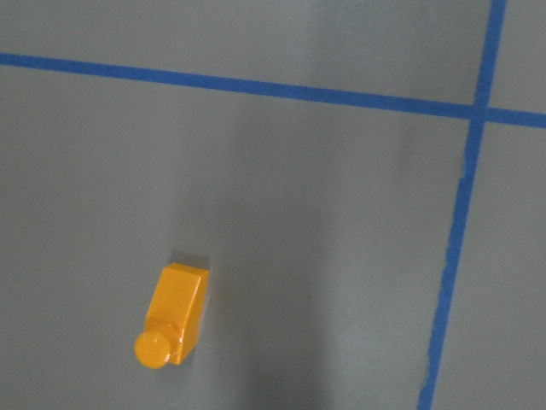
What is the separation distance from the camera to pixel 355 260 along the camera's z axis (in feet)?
0.98

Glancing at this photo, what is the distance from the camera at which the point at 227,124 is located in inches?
12.05

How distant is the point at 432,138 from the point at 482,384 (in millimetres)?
186

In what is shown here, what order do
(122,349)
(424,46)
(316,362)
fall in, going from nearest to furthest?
(424,46)
(316,362)
(122,349)

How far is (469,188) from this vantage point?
283 mm

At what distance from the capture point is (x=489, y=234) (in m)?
0.28

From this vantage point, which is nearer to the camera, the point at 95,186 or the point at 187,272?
the point at 187,272

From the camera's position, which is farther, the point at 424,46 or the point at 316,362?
the point at 316,362

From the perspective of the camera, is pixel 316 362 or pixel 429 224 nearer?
pixel 429 224

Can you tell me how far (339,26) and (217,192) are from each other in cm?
15.3

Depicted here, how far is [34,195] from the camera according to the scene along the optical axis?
0.34 m

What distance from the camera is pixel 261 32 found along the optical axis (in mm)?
297

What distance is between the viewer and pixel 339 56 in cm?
28.9

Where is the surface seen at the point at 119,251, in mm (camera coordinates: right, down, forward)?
(-129, 40, 328)

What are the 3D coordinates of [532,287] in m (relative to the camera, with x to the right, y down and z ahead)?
(0.185, 0.060, 0.281)

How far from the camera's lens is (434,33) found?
0.28 m

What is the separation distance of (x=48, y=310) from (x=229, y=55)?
10.45 inches

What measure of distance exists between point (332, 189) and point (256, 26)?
135 millimetres

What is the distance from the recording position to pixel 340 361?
30.7cm

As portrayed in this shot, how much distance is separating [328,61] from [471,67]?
0.328ft

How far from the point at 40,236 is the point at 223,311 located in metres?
0.17

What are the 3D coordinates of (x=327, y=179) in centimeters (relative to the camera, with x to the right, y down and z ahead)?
(4.0, -1.8, 29.8)

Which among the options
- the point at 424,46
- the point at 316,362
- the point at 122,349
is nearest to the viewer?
the point at 424,46
